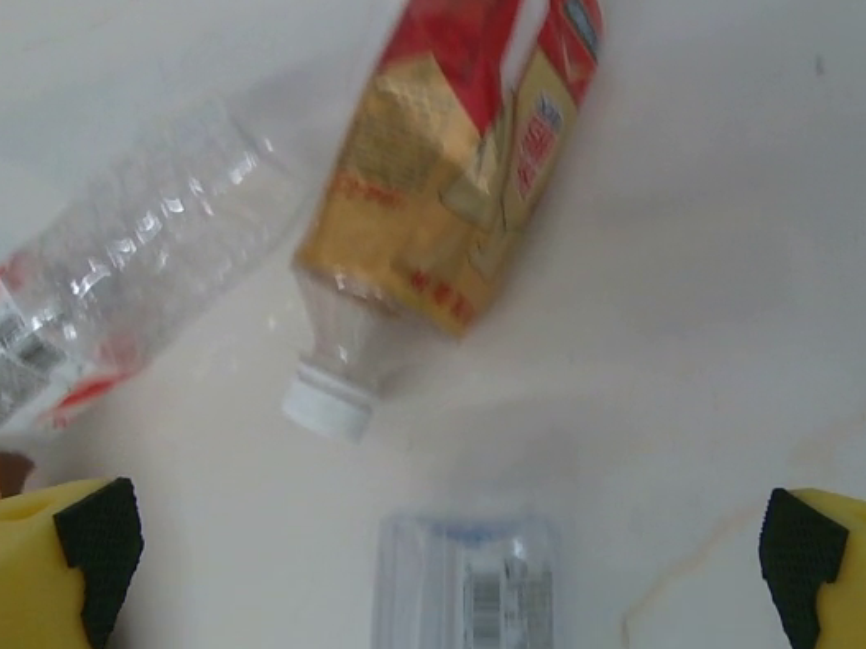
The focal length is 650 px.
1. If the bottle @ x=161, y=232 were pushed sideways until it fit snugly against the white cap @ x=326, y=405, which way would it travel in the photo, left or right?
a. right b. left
a
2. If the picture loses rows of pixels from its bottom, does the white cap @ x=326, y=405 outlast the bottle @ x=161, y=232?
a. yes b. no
b
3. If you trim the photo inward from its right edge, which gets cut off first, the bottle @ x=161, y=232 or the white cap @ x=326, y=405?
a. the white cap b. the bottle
a
